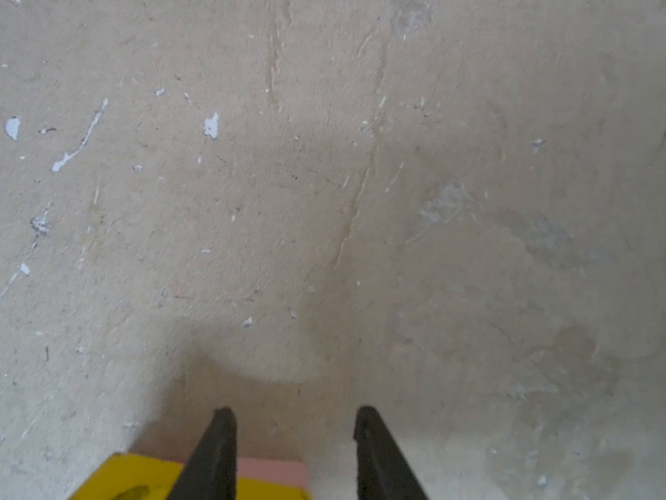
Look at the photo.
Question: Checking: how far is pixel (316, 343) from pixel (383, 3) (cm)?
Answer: 12.1cm.

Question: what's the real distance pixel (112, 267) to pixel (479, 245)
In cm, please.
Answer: 12.8cm.

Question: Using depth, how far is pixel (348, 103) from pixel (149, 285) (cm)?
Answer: 9.3cm.

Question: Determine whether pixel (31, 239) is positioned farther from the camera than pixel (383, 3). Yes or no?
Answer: No.

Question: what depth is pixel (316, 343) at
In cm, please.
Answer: 13.5cm.

